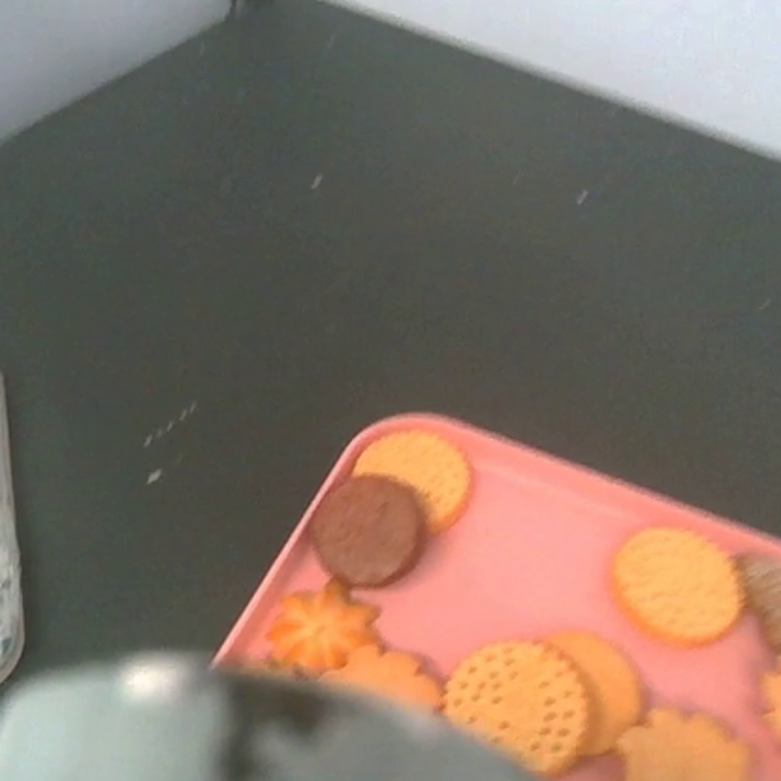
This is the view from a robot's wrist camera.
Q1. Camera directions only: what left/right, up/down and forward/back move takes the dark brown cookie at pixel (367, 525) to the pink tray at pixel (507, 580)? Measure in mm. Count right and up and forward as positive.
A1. [55, -22, 7]

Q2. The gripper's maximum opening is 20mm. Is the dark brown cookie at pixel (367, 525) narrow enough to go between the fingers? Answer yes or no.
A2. No.

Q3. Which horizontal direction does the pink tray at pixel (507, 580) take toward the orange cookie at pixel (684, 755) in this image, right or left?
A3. right

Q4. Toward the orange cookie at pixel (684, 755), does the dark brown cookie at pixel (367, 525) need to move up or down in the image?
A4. down

